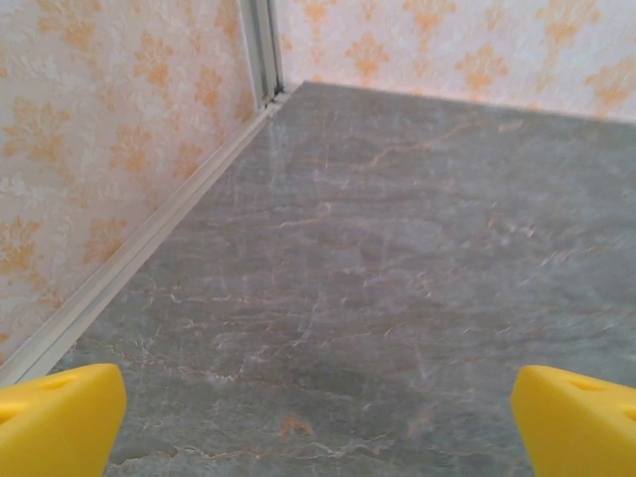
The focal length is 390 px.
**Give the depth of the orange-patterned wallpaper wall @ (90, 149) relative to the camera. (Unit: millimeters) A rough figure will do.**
352 mm

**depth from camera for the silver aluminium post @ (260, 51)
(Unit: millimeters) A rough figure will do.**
538 mm

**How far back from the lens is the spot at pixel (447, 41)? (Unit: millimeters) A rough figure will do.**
464 mm

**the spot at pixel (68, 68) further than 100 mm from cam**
Yes

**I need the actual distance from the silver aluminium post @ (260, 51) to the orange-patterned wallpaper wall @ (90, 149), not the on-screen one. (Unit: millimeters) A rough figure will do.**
289 mm

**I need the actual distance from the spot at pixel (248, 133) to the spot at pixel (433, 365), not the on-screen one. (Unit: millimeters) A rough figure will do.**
341 mm

